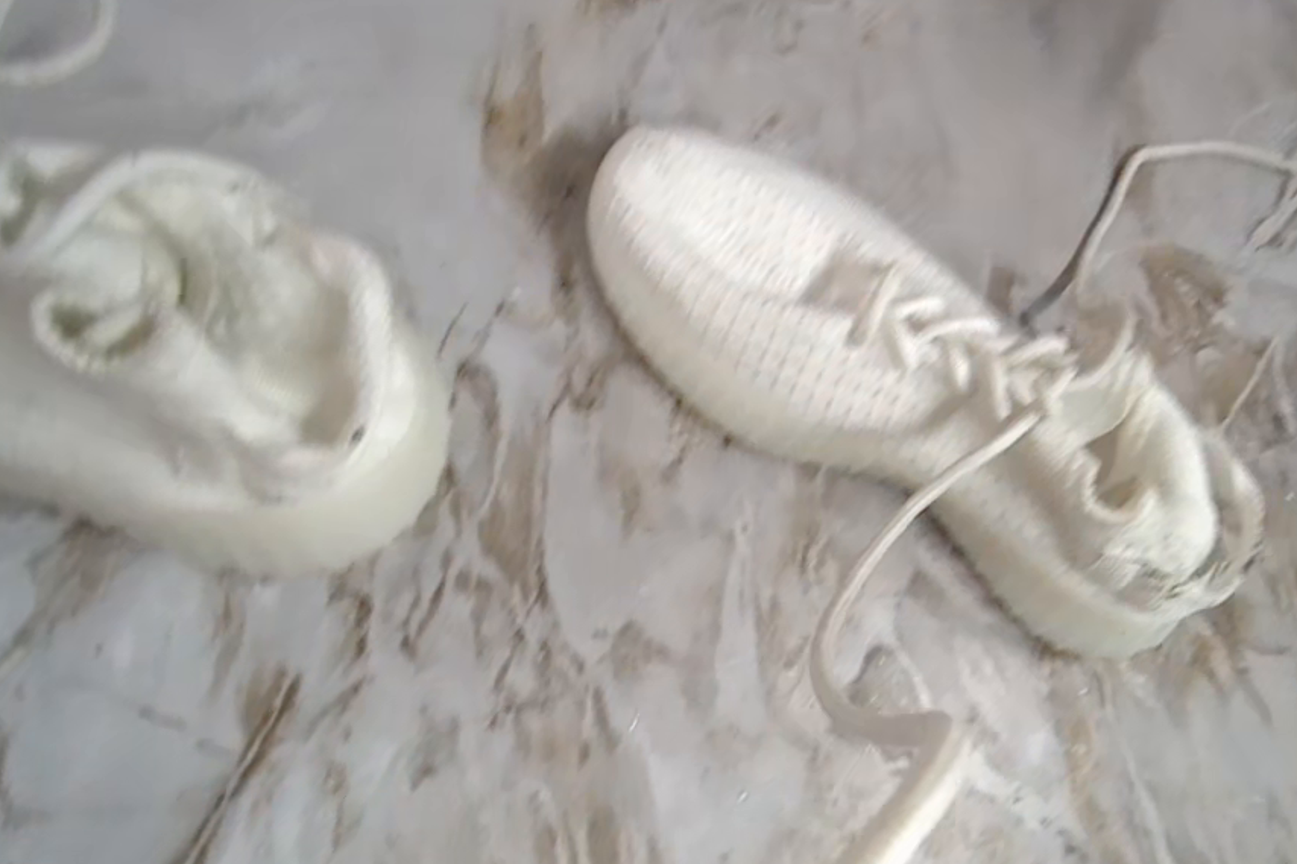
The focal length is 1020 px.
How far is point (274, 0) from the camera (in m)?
0.31
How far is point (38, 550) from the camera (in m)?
0.26
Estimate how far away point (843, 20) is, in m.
0.39
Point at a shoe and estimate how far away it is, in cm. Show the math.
Location: (790, 309)
Edge pixels: (599, 170), (1236, 587)
Size in the image = sqrt((1236 - 599)^2 + (587 - 170)^2) = 761 px
Physical size: about 22.8 cm
Depth = focal length * physical size / size in the image = 1020 * 22.8 / 761 = 30.6 cm
